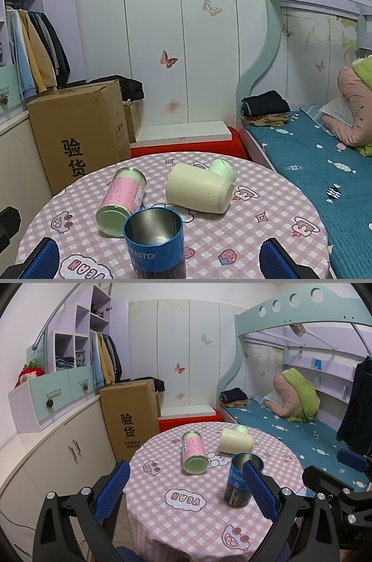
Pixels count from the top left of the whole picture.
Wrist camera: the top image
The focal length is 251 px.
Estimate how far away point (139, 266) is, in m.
0.259
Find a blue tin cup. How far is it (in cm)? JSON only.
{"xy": [157, 255], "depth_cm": 24.5}
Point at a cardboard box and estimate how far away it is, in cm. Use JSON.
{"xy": [85, 130], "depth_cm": 117.3}
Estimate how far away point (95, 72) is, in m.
1.704
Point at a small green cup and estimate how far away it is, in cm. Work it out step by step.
Location: (222, 168)
Edge pixels: (211, 162), (235, 175)
Size in pixels = √((235 − 211)² + (175 − 162)²) = 27 px
Actual size ≈ 5.3 cm
Distance = focal length × actual size / size in pixels = 251 × 5.3 / 27 = 49.3 cm
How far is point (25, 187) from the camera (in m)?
1.132
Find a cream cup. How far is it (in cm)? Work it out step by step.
Location: (200, 188)
Edge pixels: (167, 181), (230, 197)
Size in pixels = √((230 − 167)² + (197 − 181)²) = 65 px
Actual size ≈ 11.2 cm
Distance = focal length × actual size / size in pixels = 251 × 11.2 / 65 = 43.2 cm
